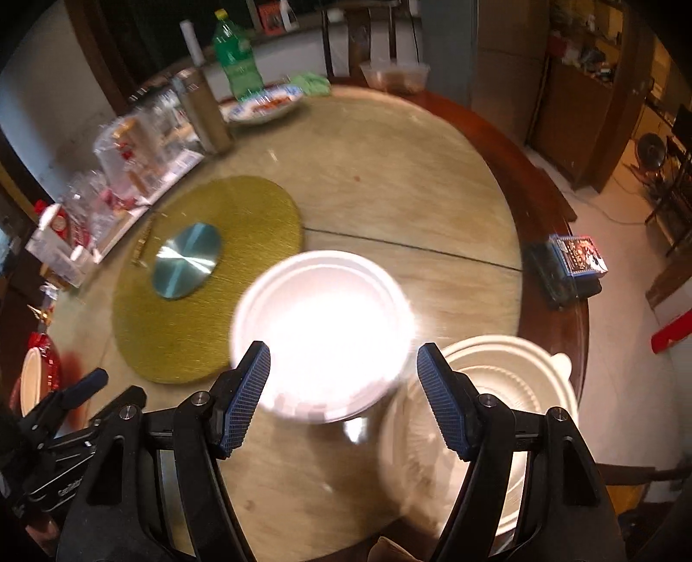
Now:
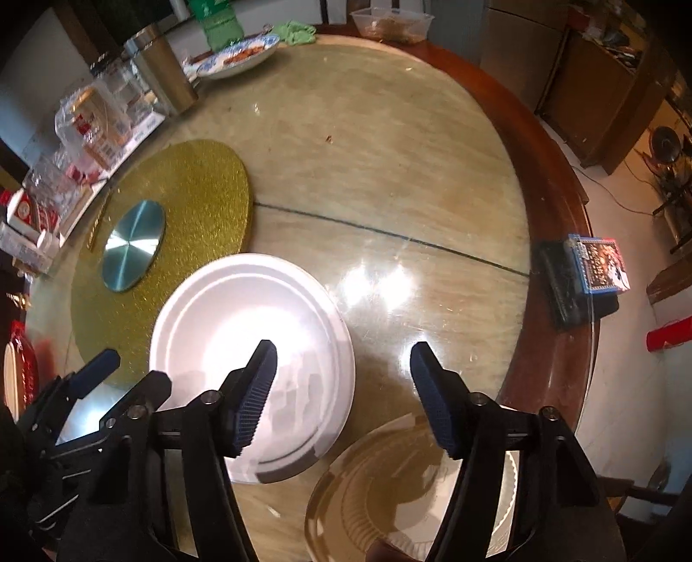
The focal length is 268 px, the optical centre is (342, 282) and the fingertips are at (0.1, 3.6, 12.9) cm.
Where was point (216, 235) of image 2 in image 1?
[274, 250]
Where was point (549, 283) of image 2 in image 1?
[537, 273]
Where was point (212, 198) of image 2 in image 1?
[265, 221]
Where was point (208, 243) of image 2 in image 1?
[267, 257]
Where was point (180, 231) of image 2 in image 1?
[237, 248]
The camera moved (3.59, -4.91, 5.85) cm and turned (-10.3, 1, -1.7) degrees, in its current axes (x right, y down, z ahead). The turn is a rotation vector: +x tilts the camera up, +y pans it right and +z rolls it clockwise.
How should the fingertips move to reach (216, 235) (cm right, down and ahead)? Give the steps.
Match in image 1: (274, 250)
Lens distortion: too large to triangulate
Depth ~ 22.9 cm
Right of the camera ~ -11.8 cm
Down from the camera ~ -4.4 cm
Offset = (right, down, depth) - fingertips = (-11.8, -4.4, 22.9) - (0.1, 3.6, 12.9) = (-11.9, -8.0, 10.0) cm
Between the fingers? no
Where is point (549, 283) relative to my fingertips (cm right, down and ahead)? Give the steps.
Match in image 1: (537, 273)
Lens distortion: significant, but it mostly cancels in the depth
Without the rotation = (537, 273) rotated by (10.3, -1, 1.7) degrees = (535, 230)
Disparity in y = 230 - 283 = -53 px
Pixels from centre = 230 - 282 = -52 px
Depth = (focal length * move down - pixels from centre * move ahead) / disparity = (268 * (-4.91) - (-52) * 5.85) / (-53) = (-1315.88 - (-304.2)) / (-53) = -1011.68 / (-53) = 19.1 cm
Right of the camera ~ 18.9 cm
Down from the camera ~ 0.2 cm
Offset = (right, down, depth) - fingertips = (18.9, 0.2, 19.1) - (0.1, 3.6, 12.9) = (18.8, -3.4, 6.2) cm
Between the fingers? no
